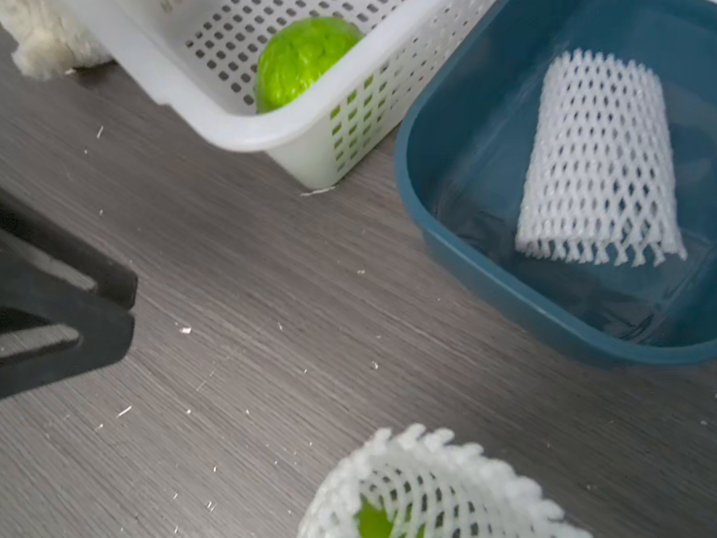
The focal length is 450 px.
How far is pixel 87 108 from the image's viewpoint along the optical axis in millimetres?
373

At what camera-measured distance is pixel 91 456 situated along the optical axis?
0.851 ft

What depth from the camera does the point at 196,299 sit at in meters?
0.285

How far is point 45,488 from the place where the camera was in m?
0.258

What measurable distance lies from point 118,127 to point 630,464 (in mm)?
394

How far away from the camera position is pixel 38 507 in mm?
254

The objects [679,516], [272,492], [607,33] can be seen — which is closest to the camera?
[679,516]

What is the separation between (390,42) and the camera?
180mm

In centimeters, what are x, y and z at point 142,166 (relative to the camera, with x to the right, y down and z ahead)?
(-15.9, -6.8, 33.7)

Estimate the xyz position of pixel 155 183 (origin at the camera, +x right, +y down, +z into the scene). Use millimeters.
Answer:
(-146, -55, 328)

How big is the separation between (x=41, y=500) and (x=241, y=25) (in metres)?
0.322

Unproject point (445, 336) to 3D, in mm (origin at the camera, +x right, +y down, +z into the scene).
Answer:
(47, 36, 244)

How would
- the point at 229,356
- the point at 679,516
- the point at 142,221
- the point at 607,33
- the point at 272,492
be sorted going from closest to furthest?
the point at 679,516 < the point at 272,492 < the point at 229,356 < the point at 607,33 < the point at 142,221

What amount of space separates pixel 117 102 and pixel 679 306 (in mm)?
404

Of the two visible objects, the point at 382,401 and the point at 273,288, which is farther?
the point at 273,288

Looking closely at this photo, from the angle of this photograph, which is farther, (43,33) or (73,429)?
(43,33)

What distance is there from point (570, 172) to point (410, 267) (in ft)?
0.305

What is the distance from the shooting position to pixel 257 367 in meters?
0.259

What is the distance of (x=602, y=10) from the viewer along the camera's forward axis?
0.955 feet

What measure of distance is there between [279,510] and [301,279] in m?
0.122

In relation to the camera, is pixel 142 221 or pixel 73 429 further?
pixel 142 221

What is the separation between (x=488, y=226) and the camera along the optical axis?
25.6 cm

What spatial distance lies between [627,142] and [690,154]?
54mm
